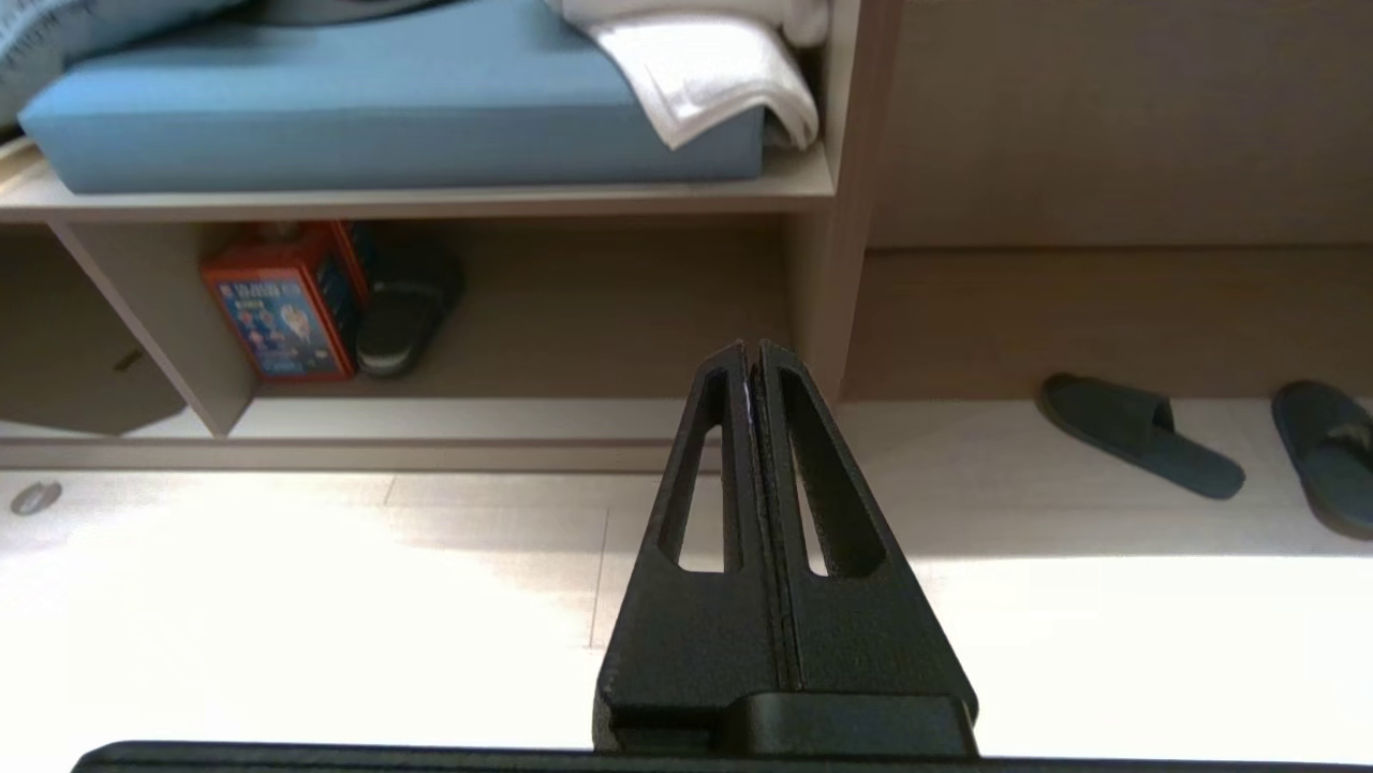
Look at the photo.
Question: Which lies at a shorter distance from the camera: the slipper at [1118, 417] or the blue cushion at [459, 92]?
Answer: the blue cushion

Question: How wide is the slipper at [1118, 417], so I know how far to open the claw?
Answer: roughly 100 mm

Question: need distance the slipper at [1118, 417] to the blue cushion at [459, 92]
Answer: roughly 919 mm

